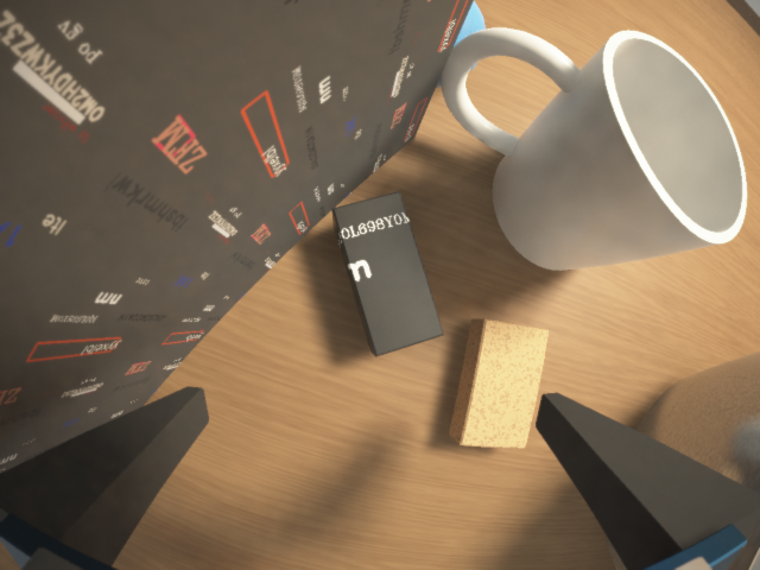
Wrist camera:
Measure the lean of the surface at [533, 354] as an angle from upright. Approx. 90 deg.
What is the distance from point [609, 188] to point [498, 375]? Approx. 0.087 metres.
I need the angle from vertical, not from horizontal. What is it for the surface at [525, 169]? Approx. 2 deg.
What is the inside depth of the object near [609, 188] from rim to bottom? Approx. 0.089 metres.
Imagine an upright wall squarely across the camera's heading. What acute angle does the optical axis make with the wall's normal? Approx. 82 deg.
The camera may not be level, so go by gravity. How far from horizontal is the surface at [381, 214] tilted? Approx. 0 deg.
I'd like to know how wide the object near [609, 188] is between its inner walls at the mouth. Approx. 0.070 metres.
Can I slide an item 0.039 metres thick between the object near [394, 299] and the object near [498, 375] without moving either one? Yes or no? No.
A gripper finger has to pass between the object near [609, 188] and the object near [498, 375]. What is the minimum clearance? Approx. 0.030 metres.
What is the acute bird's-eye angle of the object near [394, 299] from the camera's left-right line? Approx. 73 deg.
